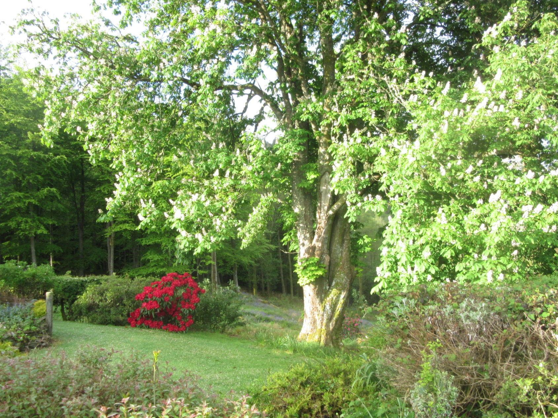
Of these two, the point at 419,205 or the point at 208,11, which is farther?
the point at 208,11

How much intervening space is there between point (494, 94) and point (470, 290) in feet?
14.3

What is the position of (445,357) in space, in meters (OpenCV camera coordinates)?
(1.60, 1.42, 4.01)

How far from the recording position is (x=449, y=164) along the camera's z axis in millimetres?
7261

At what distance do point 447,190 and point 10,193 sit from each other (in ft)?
79.7

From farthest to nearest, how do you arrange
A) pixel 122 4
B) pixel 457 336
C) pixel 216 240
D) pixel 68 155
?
pixel 68 155 > pixel 122 4 > pixel 216 240 > pixel 457 336

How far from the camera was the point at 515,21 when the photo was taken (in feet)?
28.3

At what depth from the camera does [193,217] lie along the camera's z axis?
28.3 feet

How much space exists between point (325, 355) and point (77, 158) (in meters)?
25.0

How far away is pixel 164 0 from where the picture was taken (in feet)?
34.6

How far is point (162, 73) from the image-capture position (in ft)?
31.2

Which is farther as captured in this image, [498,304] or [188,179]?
[188,179]

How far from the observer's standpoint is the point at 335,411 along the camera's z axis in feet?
14.6

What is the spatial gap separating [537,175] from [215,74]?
666 centimetres

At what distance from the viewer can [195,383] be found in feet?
12.6

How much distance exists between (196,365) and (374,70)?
7000 mm

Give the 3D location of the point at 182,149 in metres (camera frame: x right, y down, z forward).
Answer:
(-2.38, -1.49, 10.52)

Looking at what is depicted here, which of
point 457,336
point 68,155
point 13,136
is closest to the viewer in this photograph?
point 457,336

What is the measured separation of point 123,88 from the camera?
9848mm

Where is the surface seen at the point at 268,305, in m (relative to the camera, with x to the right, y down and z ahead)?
(-0.72, 6.43, 28.08)

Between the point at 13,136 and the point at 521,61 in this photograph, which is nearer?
the point at 521,61

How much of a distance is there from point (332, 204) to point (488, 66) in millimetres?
4434

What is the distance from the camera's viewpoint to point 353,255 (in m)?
11.2
